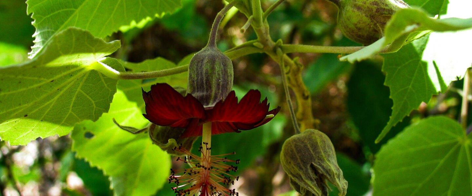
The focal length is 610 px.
**Longest visible extent of the dark red flower at pixel 199,115? A rough figure will do. Don't use digits.**
Four centimetres

**How long is the green stem at pixel 172,71? A rough figure will do. Don't use digits.**
Six centimetres

**How long is it, the twig at pixel 287,90? A rough figure will do. Don't use digits.**
Three centimetres

**What is the true 3D distance from the hairy stem at pixel 291,78 to the dark red flower at pixel 199,115? A rough figure will do. Don't use digits.**
Seven centimetres

